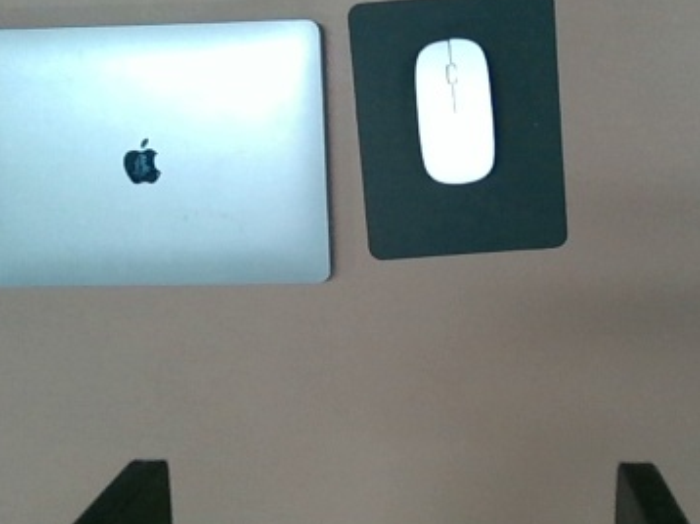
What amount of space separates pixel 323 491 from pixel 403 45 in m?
0.389

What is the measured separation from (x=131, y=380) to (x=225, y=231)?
0.522 ft

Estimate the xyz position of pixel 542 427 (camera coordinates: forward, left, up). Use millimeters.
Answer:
(646, -166, -142)

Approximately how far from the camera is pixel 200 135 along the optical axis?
627mm

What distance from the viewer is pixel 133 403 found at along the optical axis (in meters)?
0.692

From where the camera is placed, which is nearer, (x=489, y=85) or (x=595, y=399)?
(x=489, y=85)

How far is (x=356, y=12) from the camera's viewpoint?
0.594 metres

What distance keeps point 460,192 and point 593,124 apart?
121mm

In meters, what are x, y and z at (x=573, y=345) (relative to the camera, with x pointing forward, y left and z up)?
(0.627, -0.189, -0.070)

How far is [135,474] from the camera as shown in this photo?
0.481ft

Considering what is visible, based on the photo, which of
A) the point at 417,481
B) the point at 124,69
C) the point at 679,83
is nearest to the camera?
the point at 679,83

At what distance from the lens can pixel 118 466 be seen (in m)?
0.706

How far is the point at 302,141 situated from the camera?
61.6cm

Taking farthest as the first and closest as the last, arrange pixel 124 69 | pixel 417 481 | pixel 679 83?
1. pixel 417 481
2. pixel 124 69
3. pixel 679 83

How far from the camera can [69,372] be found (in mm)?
694

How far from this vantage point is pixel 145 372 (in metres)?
0.684

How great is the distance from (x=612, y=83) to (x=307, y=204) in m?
0.265

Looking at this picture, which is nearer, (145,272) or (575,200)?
(575,200)

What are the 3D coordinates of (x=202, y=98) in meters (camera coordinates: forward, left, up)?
(0.620, 0.117, 0.132)

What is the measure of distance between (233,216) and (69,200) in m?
0.138

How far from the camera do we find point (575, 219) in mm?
606

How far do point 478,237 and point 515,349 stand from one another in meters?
0.101
